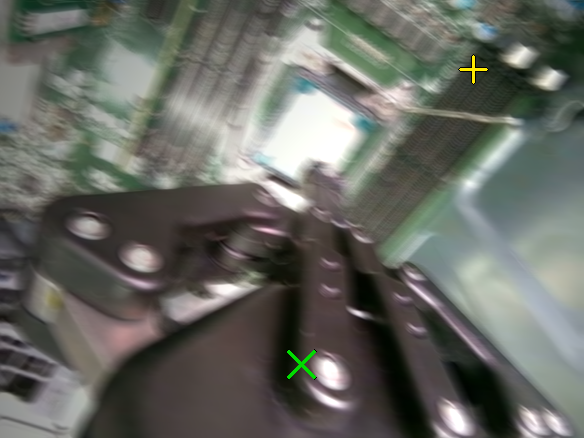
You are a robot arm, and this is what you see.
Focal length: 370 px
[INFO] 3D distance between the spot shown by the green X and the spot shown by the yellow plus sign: 18.1 centimetres
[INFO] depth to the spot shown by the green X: 6.1 centimetres
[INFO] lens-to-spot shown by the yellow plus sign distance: 18.4 centimetres
